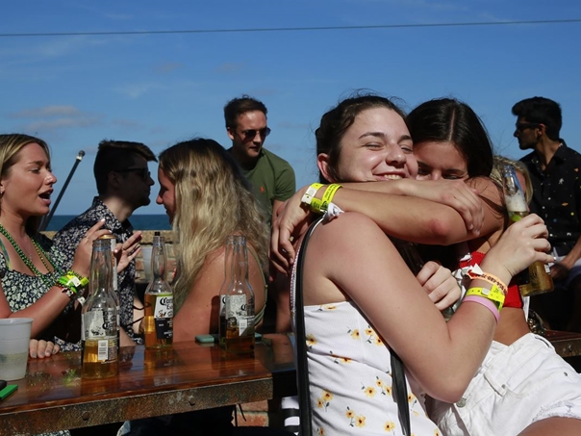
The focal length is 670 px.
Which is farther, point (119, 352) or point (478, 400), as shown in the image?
point (119, 352)

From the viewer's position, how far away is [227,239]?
2659 mm

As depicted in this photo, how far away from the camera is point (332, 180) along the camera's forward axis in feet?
7.35

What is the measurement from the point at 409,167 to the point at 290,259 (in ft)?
1.59

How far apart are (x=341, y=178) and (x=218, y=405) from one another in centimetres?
84

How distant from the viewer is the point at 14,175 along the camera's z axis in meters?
3.46

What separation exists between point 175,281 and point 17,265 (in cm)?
77

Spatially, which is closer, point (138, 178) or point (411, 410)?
point (411, 410)

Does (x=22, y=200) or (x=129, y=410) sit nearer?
(x=129, y=410)

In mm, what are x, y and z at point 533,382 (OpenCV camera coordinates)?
(675, 457, 1868)

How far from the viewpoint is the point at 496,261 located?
1893 millimetres

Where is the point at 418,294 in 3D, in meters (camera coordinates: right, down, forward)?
(0.32, 0.19, 1.69)

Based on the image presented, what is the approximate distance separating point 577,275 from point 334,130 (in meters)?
4.00

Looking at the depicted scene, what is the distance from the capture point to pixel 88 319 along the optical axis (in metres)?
2.26

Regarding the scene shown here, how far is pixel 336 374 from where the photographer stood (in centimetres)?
175

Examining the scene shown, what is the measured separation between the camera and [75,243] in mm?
4025

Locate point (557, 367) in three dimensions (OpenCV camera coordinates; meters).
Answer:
(0.76, 0.42, 1.92)

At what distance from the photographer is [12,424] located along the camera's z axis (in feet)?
6.13

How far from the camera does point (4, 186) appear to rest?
3.42m

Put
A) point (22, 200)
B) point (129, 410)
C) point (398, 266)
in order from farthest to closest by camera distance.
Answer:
point (22, 200)
point (129, 410)
point (398, 266)

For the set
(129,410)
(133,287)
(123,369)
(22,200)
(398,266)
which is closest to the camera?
(398,266)

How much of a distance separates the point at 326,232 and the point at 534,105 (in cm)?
473

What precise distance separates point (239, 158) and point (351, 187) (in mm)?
4273
